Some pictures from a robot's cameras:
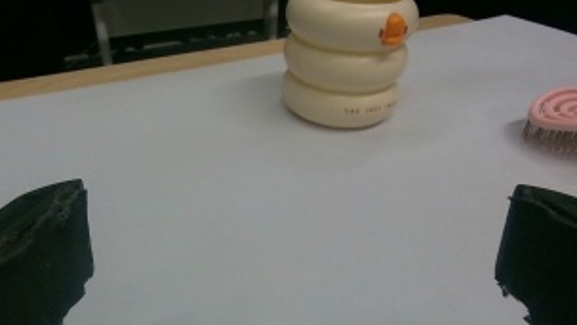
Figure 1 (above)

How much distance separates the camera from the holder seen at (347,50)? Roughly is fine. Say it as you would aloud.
thirty-one centimetres
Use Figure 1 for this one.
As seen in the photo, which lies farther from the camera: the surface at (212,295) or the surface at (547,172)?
the surface at (547,172)
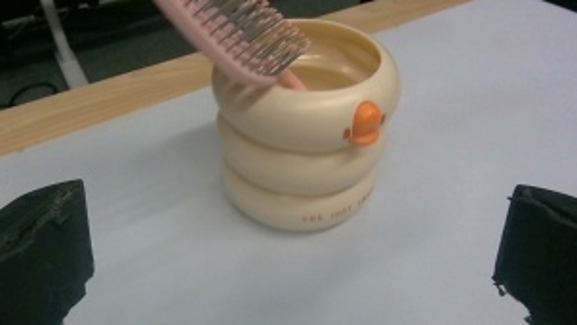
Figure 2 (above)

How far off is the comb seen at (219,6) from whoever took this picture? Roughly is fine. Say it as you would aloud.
sixteen centimetres
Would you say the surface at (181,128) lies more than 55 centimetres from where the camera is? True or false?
false
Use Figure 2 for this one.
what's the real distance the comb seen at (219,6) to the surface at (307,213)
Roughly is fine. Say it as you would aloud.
twelve centimetres
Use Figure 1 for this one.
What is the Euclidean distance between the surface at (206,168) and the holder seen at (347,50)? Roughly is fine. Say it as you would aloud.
fourteen centimetres
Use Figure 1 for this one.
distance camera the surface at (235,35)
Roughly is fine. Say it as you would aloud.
two hundred three centimetres
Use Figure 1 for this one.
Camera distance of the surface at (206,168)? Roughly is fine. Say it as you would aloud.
thirty centimetres
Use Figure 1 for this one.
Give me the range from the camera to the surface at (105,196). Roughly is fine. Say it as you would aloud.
twenty-six centimetres
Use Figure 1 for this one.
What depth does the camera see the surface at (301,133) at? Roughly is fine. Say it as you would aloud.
thirty-four centimetres
